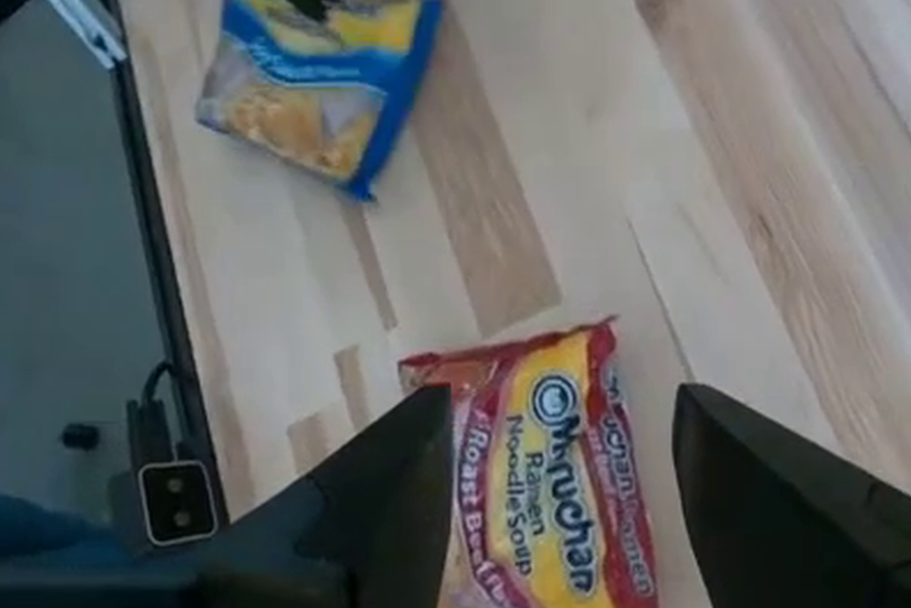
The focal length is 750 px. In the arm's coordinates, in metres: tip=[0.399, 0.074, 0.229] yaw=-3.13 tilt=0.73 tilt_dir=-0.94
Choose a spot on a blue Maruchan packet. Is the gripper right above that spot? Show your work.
Blue Maruchan packet: at (311, 81)
Where the gripper would land: (780, 442)
Gap right in the image ≈ -0.225 m
Gap up in the image ≈ 0.194 m
Image right, in the arm's axes = (cos(yaw), sin(yaw)) = (cos(-3.13), sin(-3.13)) = (-1.000, -0.012)
Image up, in the arm's axes = (-sin(yaw), cos(yaw)) = (0.012, -1.000)
Move = gap right × image right + gap up × image up = -0.225 × (-1.000, -0.012) + 0.194 × (0.012, -1.000) = (0.227, -0.191) m
New position = tip + move = (0.399, 0.074) + (0.227, -0.191) = (0.626, -0.117) m
Distance to move = √(0.227² + (-0.191)²) = 0.297 m
Lined up (within 0.02 m)? 0.297 ≥ 0.02, so no
